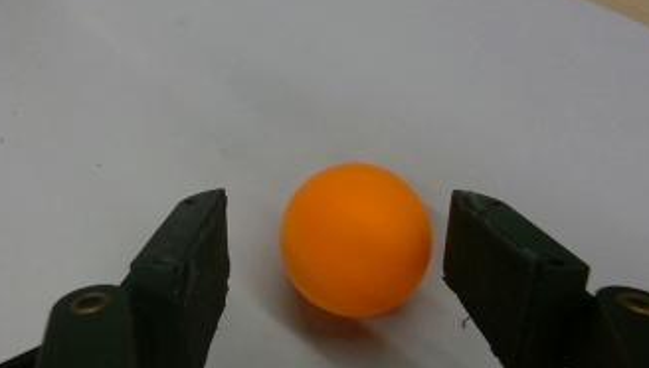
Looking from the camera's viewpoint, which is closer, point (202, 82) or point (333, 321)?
point (333, 321)

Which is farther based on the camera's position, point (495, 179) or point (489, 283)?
point (495, 179)

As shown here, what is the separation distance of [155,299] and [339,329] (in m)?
0.069

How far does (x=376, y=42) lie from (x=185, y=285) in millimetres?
134

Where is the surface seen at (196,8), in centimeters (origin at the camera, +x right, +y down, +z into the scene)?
(-5.2, -7.2, 17.5)

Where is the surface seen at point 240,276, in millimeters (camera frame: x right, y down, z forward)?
(-25, 27, 127)

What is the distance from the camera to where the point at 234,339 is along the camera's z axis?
0.119 metres

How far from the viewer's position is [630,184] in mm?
148

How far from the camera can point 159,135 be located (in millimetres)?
147

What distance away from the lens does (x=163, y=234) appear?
0.245 feet

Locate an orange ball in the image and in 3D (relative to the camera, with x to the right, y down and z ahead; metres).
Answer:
(357,242), at (0.007, 0.013, 0.098)

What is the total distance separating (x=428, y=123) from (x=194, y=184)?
0.084m

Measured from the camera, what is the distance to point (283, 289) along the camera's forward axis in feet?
0.412

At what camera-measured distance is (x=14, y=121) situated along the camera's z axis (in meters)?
0.146

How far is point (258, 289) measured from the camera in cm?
12.5

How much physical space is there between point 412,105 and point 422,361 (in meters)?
0.087

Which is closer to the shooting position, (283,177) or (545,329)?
(545,329)

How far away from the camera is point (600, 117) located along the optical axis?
160mm
